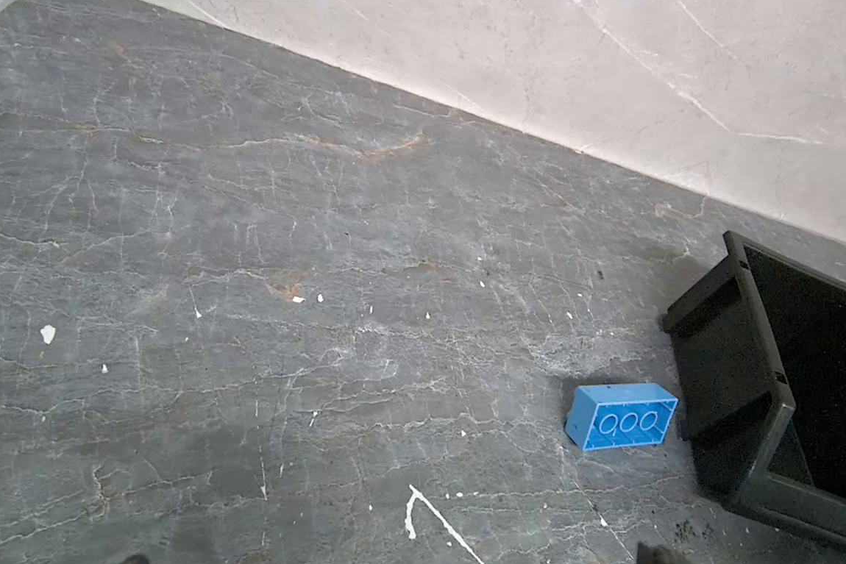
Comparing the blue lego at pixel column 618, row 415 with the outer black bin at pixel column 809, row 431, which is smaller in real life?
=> the blue lego
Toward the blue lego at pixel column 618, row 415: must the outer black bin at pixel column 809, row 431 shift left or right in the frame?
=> left
